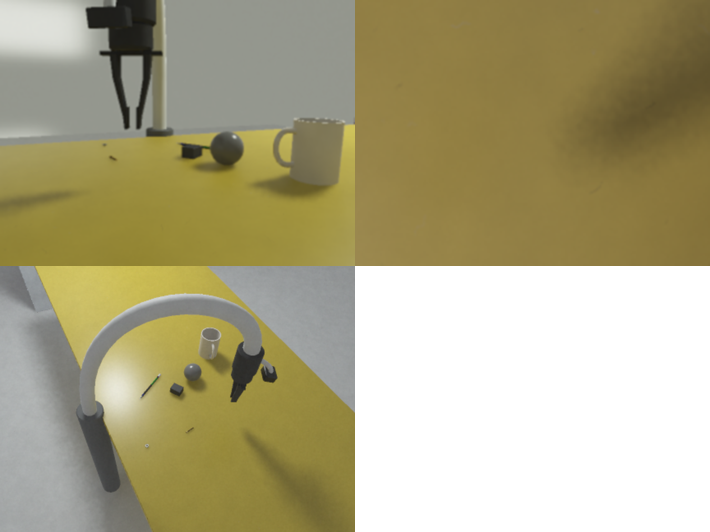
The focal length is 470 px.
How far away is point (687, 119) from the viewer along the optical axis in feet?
0.756

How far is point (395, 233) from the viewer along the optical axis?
0.698 ft

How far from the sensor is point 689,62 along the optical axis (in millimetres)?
228

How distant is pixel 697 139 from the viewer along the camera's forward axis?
23.2 centimetres

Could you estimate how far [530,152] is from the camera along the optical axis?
0.220 m

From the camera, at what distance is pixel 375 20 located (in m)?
0.204

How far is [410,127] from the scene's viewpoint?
8.27 inches

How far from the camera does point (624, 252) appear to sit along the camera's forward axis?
0.231m

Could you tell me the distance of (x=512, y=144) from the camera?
0.218 metres
